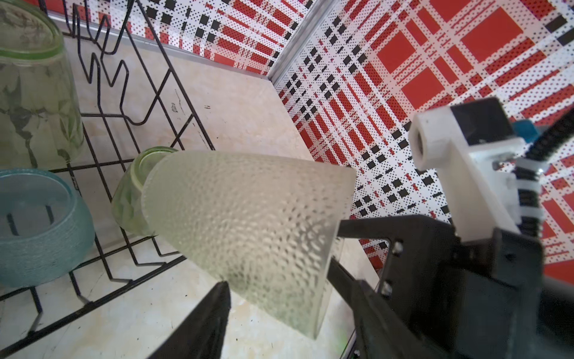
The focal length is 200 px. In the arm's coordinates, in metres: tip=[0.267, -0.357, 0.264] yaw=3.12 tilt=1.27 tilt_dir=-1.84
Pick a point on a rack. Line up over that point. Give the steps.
Rack: pixel (62, 322)
Where the gripper would land: (159, 339)
Gap right in the image: about -0.084 m
Gap up in the image: about -0.002 m
Image right, in the arm's axes = (cos(yaw), sin(yaw)) = (cos(3.12), sin(3.12)) = (-1.000, 0.022)
Image up, in the arm's axes = (-sin(yaw), cos(yaw)) = (-0.022, -1.000)
Move = gap right * image right + gap up * image up = -0.084 * (-1.000, 0.022) + (-0.002) * (-0.022, -1.000) = (0.084, 0.000) m
New position = tip + move = (0.267, -0.357) + (0.084, 0.000) = (0.351, -0.357) m
Distance to move = sqrt(0.084^2 + 0.000^2) = 0.084 m
Already lined up (within 0.02 m)? 0.084 >= 0.02, so no
